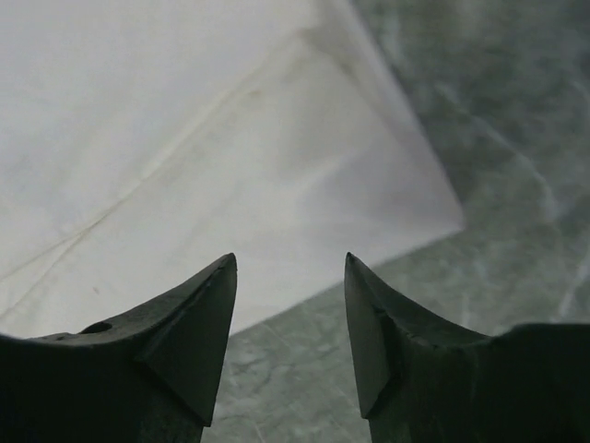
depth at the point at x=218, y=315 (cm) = 12.6
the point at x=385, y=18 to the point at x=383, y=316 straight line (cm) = 12.6
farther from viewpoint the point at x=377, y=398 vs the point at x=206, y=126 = point at x=206, y=126
